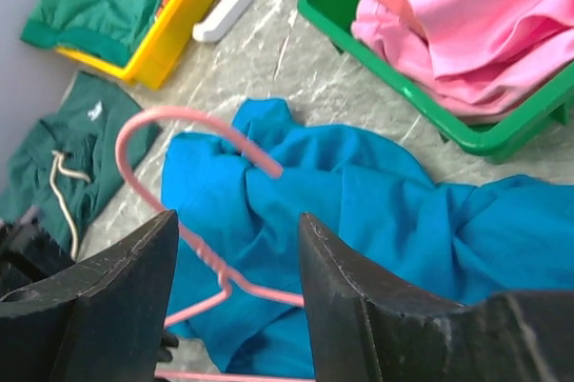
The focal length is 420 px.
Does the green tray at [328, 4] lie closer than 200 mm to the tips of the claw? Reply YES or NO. NO
